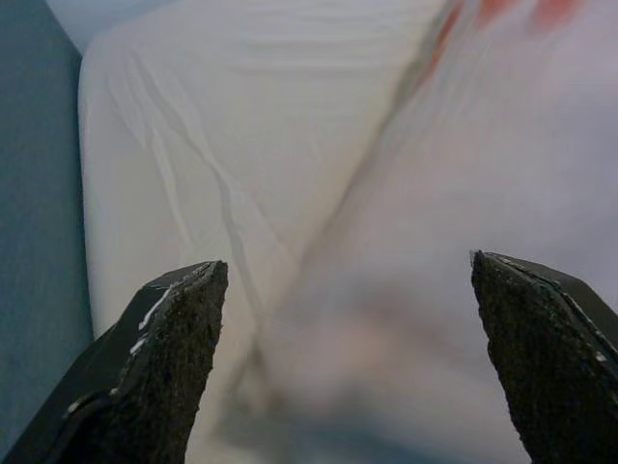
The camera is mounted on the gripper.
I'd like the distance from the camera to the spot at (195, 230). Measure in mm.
326 millimeters

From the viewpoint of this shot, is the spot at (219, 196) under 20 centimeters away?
no

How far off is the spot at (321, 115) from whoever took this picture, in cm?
38.4 centimeters

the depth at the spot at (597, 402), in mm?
61 millimeters

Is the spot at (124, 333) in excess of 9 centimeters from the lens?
no

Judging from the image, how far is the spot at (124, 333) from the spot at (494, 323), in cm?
8.1 centimeters

